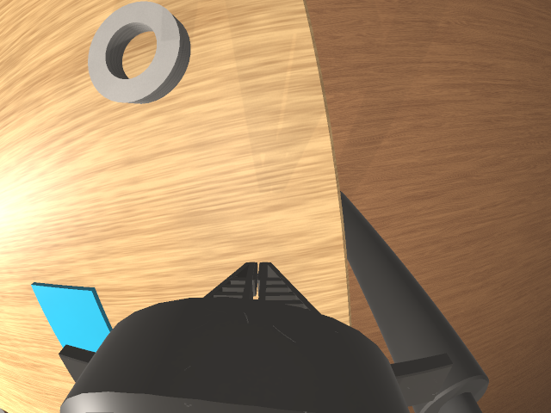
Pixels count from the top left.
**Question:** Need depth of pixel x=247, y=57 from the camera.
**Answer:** Somewhere near 13.6 cm.

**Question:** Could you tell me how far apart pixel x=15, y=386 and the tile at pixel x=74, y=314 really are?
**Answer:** ~36.0 cm

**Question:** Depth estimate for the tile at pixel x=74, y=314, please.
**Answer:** Around 18.6 cm.

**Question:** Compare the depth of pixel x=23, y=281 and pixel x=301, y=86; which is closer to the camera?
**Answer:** That would be pixel x=301, y=86.

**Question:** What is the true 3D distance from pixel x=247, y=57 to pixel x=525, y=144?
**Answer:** It comes to 132.3 cm.

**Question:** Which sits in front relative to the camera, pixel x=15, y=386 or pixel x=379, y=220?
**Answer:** The closer one is pixel x=15, y=386.

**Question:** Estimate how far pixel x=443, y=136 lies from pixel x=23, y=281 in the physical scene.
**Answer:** Looks like 112.9 cm.

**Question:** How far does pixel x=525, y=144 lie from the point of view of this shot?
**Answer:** It's roughly 85.3 cm from the lens.

